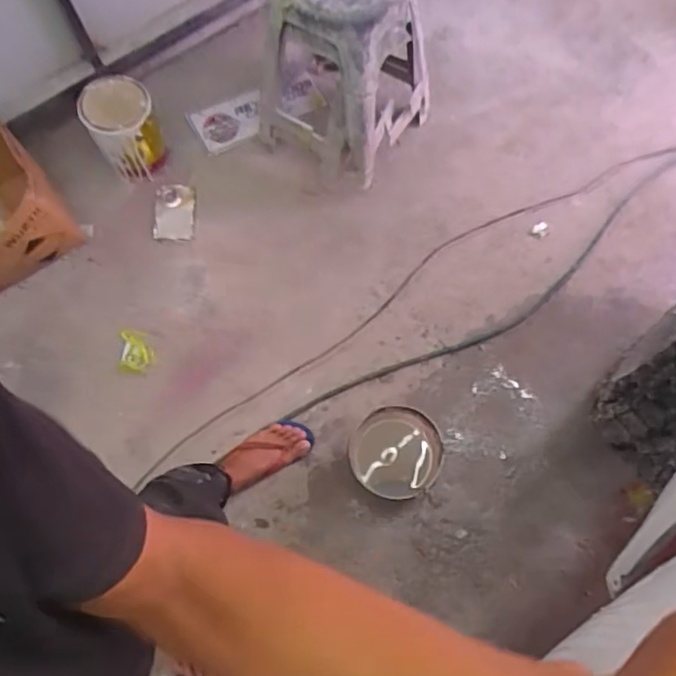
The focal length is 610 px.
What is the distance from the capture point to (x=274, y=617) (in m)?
0.35

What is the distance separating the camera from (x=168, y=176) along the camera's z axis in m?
1.78

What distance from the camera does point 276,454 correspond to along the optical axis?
148.7cm

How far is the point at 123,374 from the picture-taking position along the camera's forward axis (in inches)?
62.15

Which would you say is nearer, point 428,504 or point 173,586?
point 173,586

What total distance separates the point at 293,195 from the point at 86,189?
1.857 ft

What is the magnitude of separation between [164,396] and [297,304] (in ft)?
1.38

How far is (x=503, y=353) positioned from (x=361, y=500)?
1.788 ft

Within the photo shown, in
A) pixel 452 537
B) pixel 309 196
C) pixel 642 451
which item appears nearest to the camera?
pixel 642 451

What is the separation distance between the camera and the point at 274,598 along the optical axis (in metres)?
0.36

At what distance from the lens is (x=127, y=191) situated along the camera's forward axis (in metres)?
1.80

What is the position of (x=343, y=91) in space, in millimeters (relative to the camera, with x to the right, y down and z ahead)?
(18, -575, 1461)

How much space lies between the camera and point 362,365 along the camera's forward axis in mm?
1581

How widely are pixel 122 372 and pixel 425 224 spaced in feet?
2.95

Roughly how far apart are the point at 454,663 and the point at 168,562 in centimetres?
17.1

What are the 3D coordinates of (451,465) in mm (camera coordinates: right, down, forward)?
(286, 321, 1486)

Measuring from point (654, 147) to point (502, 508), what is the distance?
1214 millimetres

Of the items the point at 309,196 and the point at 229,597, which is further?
the point at 309,196

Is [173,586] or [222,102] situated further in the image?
[222,102]

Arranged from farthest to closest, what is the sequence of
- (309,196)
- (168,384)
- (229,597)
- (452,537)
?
(309,196), (168,384), (452,537), (229,597)

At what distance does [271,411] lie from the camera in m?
1.53

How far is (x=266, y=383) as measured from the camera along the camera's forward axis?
156.7cm

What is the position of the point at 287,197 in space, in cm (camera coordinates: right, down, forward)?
(-13.9, -40.3, 180.4)
